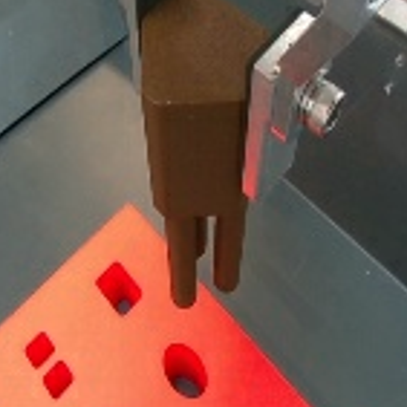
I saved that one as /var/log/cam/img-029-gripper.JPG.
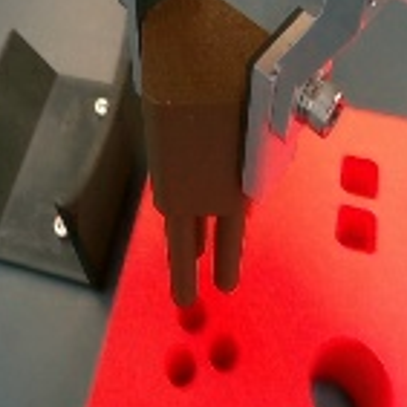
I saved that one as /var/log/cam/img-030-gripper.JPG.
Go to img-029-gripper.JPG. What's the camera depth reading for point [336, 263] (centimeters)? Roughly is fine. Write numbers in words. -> Forty-four centimetres
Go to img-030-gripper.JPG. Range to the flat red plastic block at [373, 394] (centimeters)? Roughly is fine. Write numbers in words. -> Twenty-two centimetres
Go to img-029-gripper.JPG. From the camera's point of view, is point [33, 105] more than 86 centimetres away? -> No
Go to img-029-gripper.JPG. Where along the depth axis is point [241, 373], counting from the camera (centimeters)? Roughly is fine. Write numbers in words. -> Thirty-three centimetres
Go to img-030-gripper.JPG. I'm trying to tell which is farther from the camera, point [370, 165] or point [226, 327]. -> Point [370, 165]
